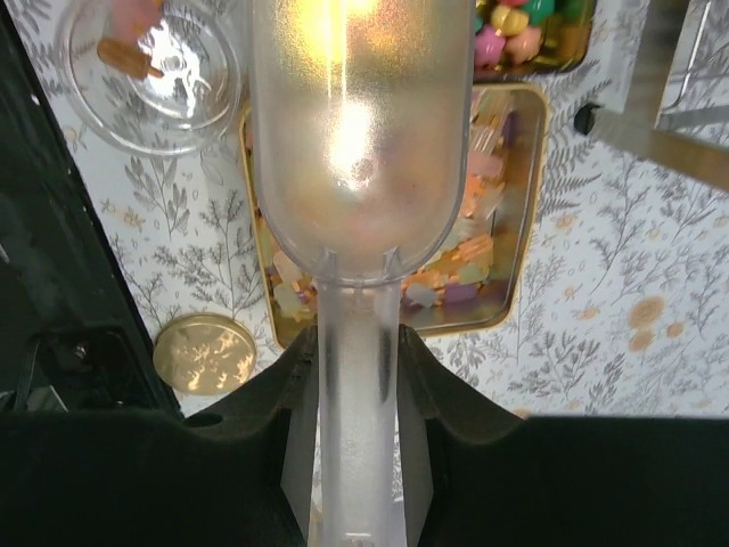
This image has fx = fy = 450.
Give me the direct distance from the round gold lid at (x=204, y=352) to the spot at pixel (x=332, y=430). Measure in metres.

0.273 metres

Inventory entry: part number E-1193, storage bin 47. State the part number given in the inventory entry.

The part number is E-1193.

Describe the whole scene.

A clear, rounded tool held between black gripper parts reaches over a gold-rimmed metal container of small pastel pieces. Around it on a white, plant-patterned surface are a clear round dish, a round gold disc and another container of shiny, colourful pieces. A metal frame stands at the upper right, and a large black object runs along the left side.

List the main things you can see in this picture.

Clear scoop-like tool, metal containers of small colourful pieces, clear round dish, round gold disc, metal frame, black gripper parts

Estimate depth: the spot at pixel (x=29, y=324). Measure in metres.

0.342 metres

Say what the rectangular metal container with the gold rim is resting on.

It is resting on a white surface with a printed pattern of leaves and flowers.

